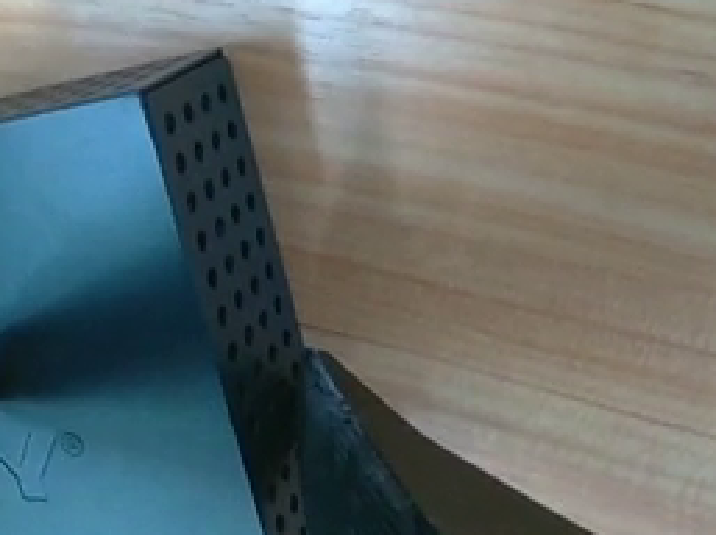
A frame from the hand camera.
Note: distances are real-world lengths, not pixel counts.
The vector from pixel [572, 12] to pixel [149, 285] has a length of 6.0 cm.
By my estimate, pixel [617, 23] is 13.0 cm from the camera.
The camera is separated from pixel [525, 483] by 15.4 cm.
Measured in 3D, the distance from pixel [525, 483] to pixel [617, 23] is 6.2 cm.
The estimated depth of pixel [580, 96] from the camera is 13.4 cm.
